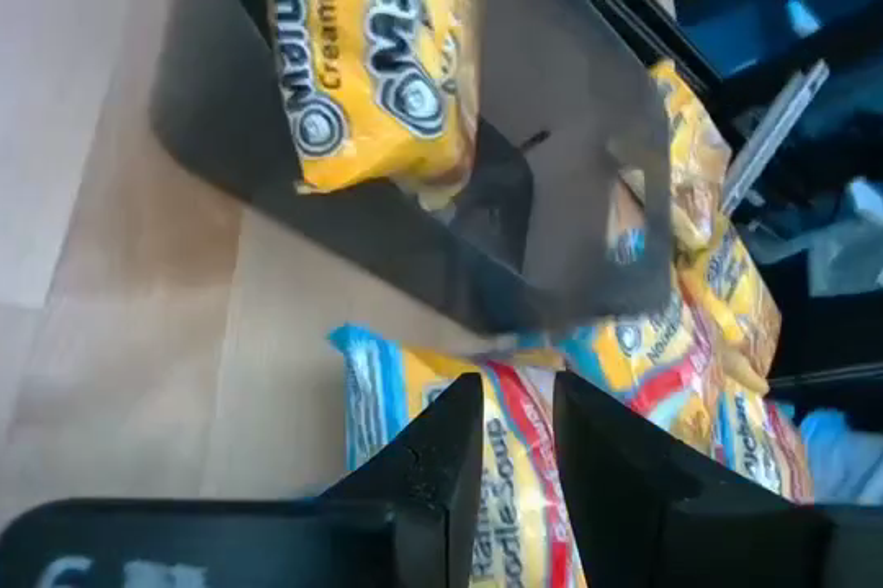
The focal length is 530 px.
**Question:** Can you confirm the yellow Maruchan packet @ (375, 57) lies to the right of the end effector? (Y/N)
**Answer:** N.

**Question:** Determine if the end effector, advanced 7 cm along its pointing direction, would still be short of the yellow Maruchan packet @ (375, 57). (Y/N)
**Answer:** N.

